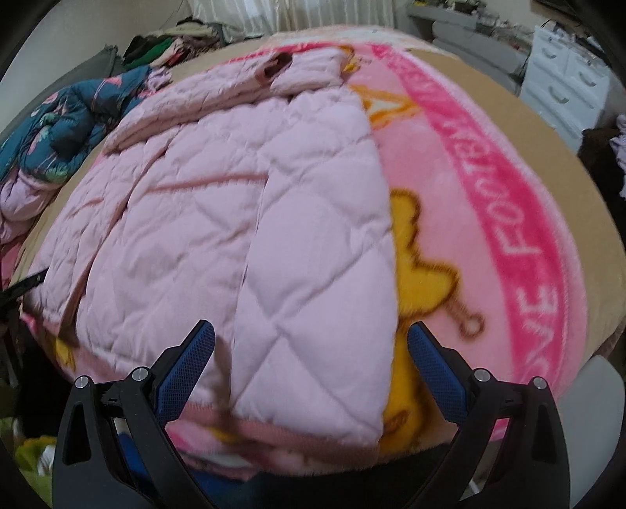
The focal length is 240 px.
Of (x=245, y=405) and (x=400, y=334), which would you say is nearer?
(x=245, y=405)

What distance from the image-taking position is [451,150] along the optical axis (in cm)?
21.7

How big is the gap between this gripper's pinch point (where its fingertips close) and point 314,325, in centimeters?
2.0

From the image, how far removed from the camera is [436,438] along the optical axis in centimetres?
9.8

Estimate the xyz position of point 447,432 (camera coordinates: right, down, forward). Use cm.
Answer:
(8.2, 10.6, 9.8)

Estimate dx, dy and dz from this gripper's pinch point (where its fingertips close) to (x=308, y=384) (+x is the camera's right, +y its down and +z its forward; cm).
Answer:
(-0.2, 2.0, -3.3)

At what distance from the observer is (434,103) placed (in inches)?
10.93

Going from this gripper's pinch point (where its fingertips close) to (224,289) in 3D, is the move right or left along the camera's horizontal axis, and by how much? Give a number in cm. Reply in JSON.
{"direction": "left", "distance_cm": 5.1}

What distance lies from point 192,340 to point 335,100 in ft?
0.939

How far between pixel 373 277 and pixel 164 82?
4.327 feet

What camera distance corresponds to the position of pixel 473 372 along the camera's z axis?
64 mm

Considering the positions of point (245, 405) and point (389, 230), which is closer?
point (245, 405)

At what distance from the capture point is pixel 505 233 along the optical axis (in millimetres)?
156

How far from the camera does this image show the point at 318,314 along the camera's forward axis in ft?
0.369

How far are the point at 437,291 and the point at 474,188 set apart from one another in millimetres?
122

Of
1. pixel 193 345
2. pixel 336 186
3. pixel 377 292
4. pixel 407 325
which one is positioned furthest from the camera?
pixel 336 186

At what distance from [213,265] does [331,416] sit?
0.109m

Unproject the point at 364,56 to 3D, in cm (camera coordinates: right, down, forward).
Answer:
(13.6, -50.8, 44.1)

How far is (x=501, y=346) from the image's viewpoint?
116 millimetres

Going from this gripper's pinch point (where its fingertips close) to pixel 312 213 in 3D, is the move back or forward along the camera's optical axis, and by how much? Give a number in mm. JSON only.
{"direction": "forward", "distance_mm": 21}

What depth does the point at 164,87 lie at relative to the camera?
78.8cm

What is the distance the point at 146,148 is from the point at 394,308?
16.11 inches

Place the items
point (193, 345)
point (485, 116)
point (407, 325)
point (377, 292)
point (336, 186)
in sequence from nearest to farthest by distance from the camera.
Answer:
point (193, 345)
point (377, 292)
point (407, 325)
point (336, 186)
point (485, 116)

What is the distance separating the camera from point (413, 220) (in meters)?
0.177

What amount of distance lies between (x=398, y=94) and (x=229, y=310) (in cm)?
38.5

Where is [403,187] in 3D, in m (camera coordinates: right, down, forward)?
(0.083, -0.062, 0.197)
